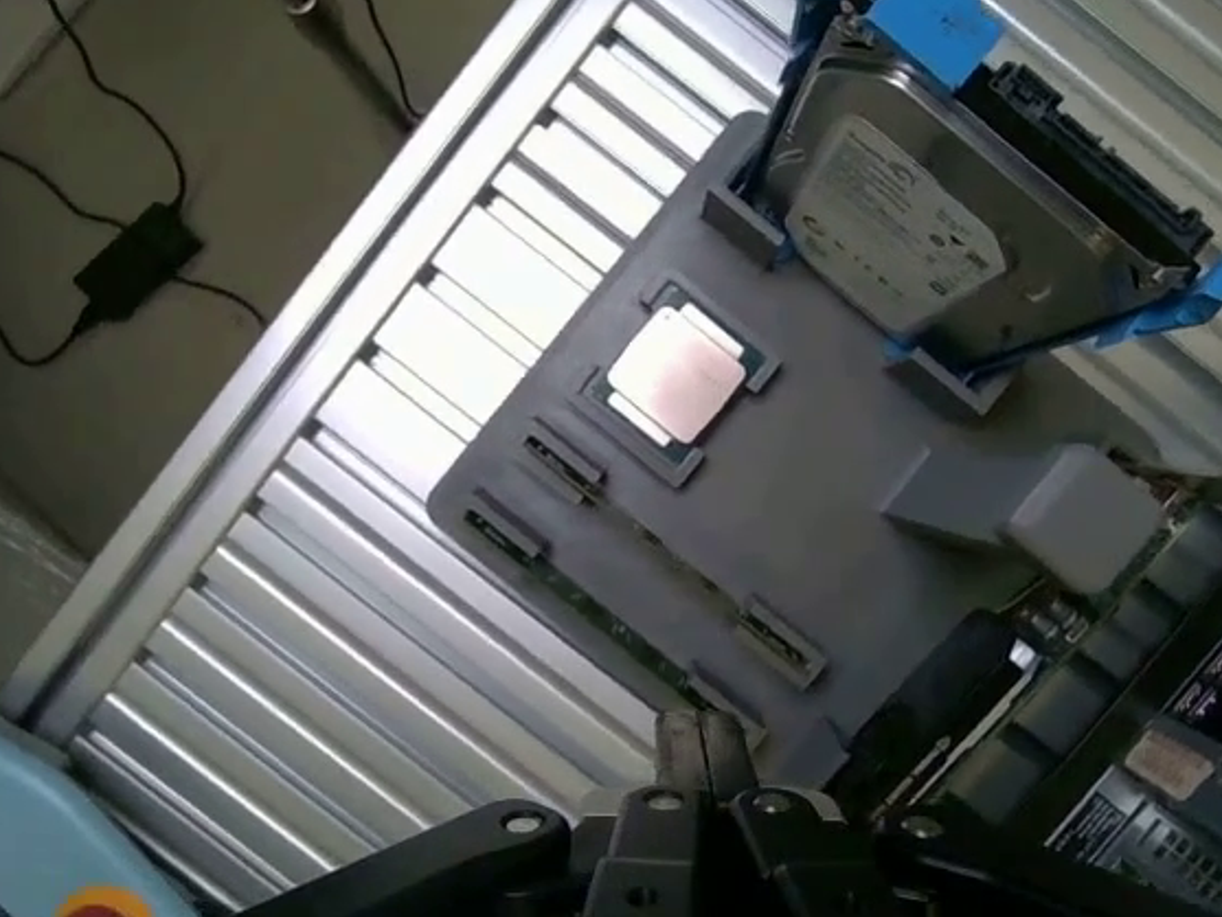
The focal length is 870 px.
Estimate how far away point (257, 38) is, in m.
1.17
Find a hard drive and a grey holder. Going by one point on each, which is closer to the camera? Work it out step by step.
Hard drive: at (896, 196), depth ≈ 23.5 cm
Grey holder: at (850, 595), depth ≈ 34.1 cm
Compare the depths: 23.5 < 34.1
Closer: hard drive
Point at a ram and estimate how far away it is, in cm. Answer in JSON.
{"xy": [604, 619], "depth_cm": 34.1}
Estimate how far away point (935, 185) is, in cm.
21.8
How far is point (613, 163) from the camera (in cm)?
34.7
